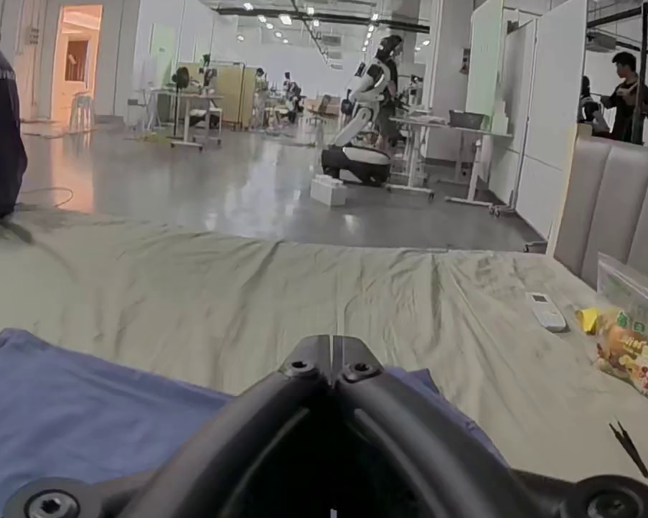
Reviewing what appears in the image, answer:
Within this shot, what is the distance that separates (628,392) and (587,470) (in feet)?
0.661

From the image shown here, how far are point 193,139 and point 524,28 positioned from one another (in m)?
4.593

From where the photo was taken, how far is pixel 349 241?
8.389 ft

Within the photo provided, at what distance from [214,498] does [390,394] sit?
0.043 m

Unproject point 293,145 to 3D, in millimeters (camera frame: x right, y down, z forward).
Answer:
(-484, -1740, 6092)

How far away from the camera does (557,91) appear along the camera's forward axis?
2.416m

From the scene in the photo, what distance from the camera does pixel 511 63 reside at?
340.0cm

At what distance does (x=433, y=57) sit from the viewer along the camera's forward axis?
16.705ft

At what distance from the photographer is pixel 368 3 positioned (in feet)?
20.897

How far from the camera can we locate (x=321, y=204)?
10.926 feet

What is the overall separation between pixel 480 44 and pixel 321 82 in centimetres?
346.8

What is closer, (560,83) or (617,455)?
(617,455)

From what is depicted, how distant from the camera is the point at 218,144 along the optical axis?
5.676m

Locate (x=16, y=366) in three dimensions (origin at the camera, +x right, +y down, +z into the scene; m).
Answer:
(-0.409, 0.169, 0.446)

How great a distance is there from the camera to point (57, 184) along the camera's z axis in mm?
3114

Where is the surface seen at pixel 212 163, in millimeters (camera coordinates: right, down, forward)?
(-1310, -1085, 4556)

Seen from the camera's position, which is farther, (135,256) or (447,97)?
(447,97)

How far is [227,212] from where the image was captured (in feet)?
9.719

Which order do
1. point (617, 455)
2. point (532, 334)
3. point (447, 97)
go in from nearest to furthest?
point (617, 455), point (532, 334), point (447, 97)

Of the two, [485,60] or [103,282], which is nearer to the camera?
[103,282]

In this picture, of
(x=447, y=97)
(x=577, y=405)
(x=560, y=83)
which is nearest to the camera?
(x=577, y=405)

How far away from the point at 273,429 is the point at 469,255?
106.2 centimetres

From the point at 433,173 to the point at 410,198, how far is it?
59.25 inches
